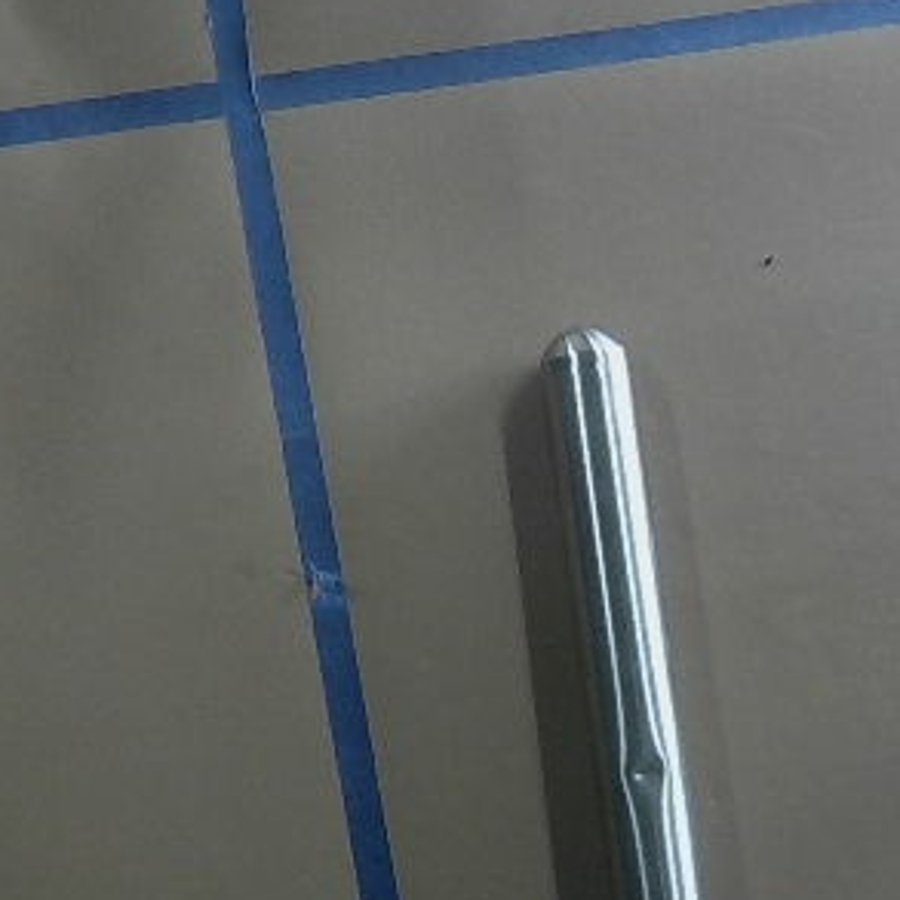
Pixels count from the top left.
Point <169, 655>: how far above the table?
Approximately 0 mm.
